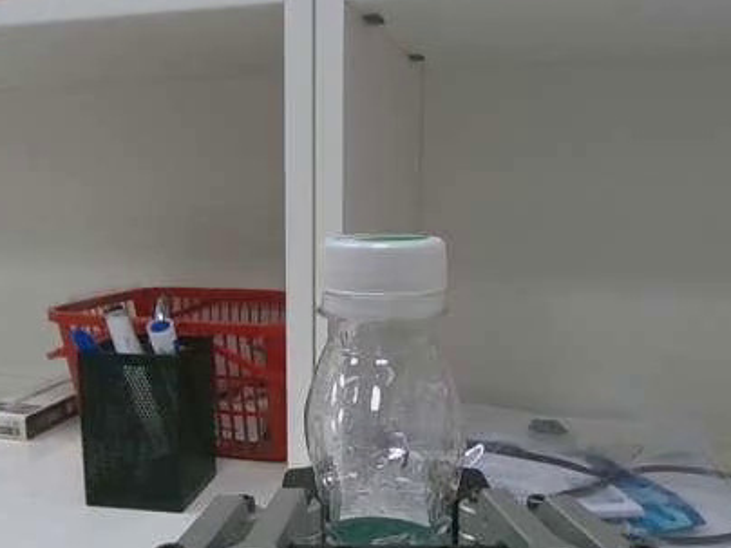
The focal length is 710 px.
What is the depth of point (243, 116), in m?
0.699
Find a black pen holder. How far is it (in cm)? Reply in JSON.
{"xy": [147, 411], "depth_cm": 47.9}
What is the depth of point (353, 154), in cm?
45.1
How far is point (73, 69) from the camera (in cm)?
65.4
